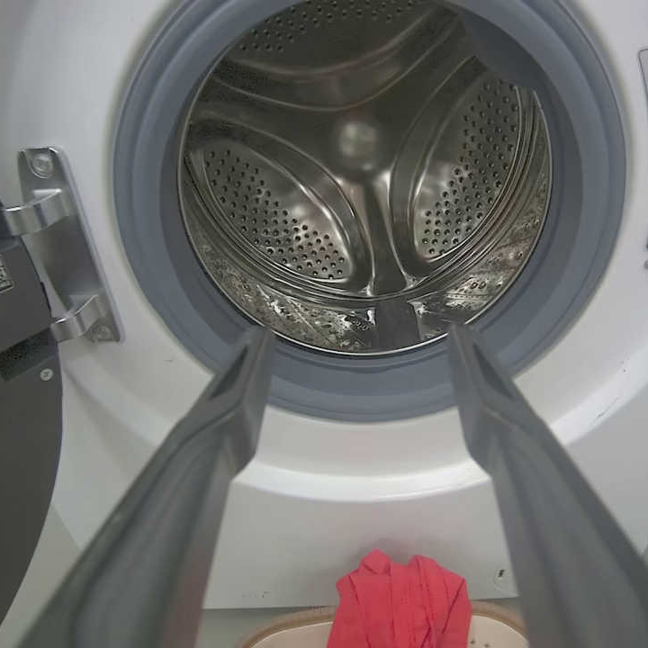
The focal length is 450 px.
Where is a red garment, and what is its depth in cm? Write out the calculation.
Pixel: (405, 606)
Opposite edges: (340, 598), (468, 598)
Span in the image = 468 − 340 = 128 px
Physical span ≈ 11.5 cm
Distance from the camera = focal length × physical span ÷ span in the image = 450 × 11.5 ÷ 128 = 40.4 cm
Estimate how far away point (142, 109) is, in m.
0.259
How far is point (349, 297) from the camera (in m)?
0.743
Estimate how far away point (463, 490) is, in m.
0.408
